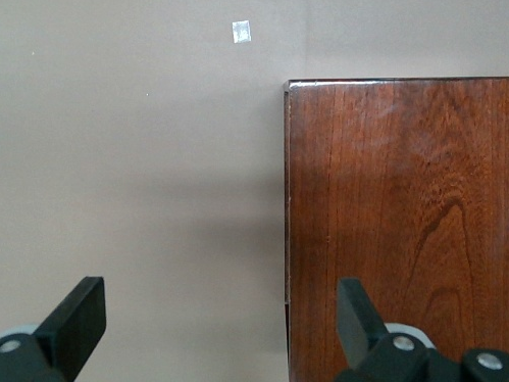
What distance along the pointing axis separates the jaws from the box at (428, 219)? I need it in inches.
8.2 inches
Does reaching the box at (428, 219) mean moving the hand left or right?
Right
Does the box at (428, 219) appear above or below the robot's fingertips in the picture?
Above
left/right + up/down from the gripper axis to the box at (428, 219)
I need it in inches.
7.2 inches right / 1.2 inches down
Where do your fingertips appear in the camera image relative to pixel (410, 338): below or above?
Above
